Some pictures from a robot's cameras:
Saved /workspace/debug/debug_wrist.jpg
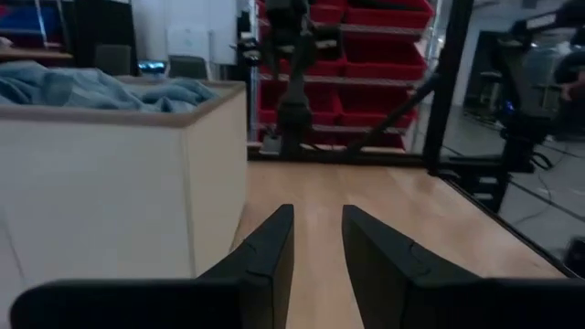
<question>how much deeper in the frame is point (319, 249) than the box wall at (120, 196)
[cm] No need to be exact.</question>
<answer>19cm</answer>
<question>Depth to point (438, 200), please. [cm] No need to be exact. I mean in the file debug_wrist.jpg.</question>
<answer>56cm</answer>
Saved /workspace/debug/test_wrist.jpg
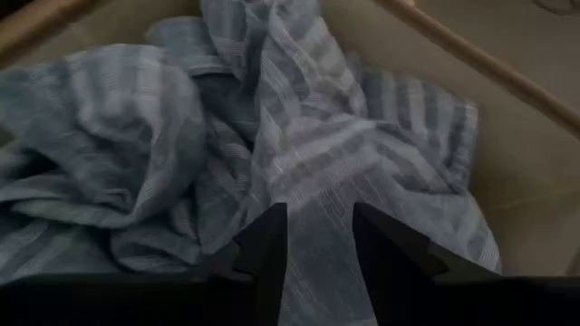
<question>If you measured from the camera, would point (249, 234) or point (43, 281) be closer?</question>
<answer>point (43, 281)</answer>
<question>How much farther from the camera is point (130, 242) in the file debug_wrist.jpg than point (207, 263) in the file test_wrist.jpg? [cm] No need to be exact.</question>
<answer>16cm</answer>
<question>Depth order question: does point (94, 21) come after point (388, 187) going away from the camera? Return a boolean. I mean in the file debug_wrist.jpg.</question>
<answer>true</answer>
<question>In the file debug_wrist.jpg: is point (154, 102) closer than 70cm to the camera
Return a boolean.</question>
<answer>true</answer>
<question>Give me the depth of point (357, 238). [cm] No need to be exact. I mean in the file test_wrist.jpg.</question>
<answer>10cm</answer>
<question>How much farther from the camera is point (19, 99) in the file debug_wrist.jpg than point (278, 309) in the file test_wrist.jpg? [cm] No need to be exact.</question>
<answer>17cm</answer>
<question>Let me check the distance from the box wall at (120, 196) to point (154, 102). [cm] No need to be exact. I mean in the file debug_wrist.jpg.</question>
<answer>14cm</answer>
